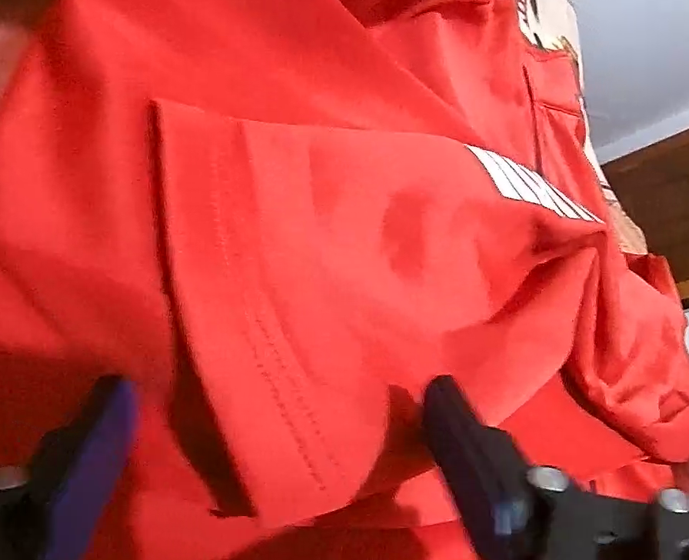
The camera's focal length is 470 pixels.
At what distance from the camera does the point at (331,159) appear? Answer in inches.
about 6 in
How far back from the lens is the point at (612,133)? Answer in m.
about 1.99 m
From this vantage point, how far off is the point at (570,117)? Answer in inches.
about 13 in
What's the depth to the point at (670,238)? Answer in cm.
about 167 cm
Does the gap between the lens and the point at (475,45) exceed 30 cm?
no
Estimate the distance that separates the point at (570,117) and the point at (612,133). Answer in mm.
about 2128 mm
